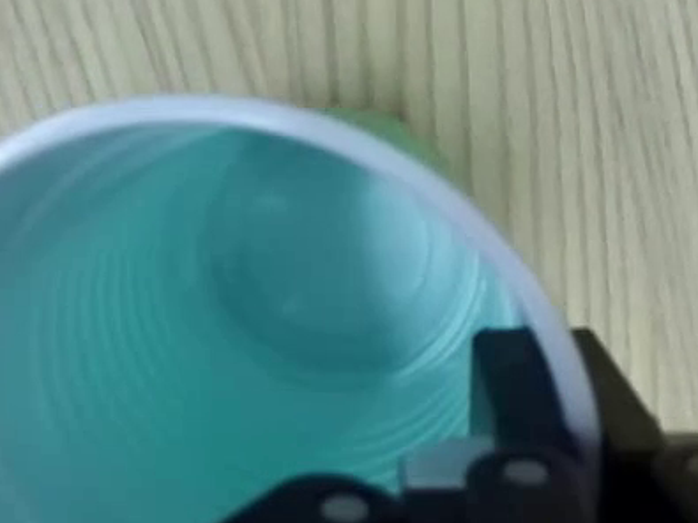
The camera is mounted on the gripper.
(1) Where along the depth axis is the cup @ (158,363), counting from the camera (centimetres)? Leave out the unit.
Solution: 23.7
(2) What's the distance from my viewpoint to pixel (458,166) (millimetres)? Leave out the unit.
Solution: 279
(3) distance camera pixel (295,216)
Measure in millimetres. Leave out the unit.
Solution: 260
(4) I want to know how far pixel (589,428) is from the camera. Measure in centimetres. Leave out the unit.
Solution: 14.2
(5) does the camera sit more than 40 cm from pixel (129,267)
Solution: No.
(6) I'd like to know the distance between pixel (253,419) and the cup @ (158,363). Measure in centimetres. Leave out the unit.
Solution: 2.4
